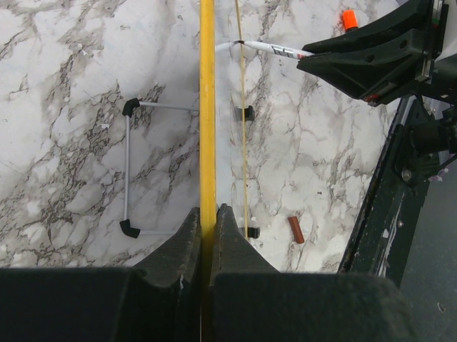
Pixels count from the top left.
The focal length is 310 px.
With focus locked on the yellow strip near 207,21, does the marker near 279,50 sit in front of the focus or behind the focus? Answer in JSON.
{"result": "behind the focus"}
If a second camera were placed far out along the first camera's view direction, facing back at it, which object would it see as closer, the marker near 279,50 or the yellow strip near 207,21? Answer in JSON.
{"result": "the marker"}
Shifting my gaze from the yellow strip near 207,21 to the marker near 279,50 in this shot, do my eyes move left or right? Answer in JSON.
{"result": "right"}
